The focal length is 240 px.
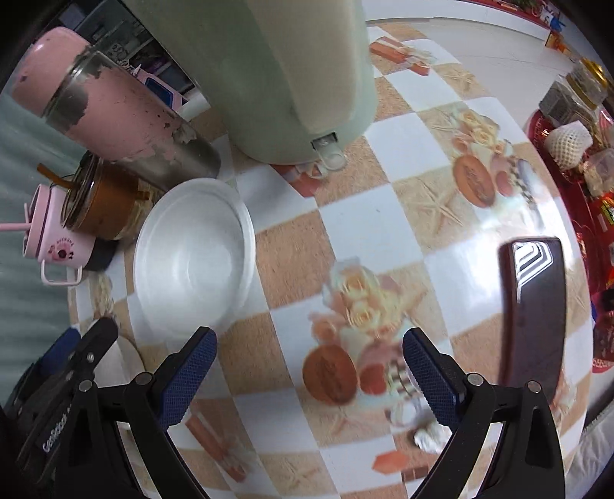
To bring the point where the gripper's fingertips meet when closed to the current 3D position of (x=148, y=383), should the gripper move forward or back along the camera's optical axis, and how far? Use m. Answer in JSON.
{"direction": "back", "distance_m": 0.066}

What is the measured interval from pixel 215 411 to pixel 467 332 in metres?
0.27

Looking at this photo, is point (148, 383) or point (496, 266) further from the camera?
point (496, 266)

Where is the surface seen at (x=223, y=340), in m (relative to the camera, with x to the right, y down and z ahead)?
(-0.088, 0.081, 0.225)

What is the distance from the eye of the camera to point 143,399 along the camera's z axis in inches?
2.09

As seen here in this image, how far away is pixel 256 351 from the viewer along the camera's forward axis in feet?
0.70

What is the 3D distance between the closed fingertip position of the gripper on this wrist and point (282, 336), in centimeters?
9.1

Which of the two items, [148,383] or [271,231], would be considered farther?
[271,231]

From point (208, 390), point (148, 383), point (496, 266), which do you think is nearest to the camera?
point (148, 383)

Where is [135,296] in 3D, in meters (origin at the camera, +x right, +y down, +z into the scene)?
(-0.243, 0.049, 0.266)

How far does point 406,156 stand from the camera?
0.675ft

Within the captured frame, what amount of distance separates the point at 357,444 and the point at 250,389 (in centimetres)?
12.2

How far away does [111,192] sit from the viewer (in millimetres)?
184

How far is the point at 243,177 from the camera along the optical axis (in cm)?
24.8

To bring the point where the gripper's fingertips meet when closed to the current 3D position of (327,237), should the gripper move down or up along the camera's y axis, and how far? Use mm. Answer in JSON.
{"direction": "up", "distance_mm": 59}

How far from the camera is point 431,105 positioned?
20.6 cm

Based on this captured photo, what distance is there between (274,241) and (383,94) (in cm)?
21.8

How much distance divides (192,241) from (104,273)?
241 mm

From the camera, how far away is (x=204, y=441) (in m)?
0.21

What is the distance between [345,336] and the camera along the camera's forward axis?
0.648 ft

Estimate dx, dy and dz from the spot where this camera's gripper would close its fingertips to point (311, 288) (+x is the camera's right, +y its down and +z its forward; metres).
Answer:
(0.002, -0.013, 0.082)

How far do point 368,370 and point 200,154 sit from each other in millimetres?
271

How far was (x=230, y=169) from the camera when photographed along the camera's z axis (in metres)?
0.26

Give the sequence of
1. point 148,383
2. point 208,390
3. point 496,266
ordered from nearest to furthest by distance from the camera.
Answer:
point 148,383, point 496,266, point 208,390

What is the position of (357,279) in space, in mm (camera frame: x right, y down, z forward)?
(43, 16, 202)

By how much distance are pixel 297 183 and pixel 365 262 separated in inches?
4.08
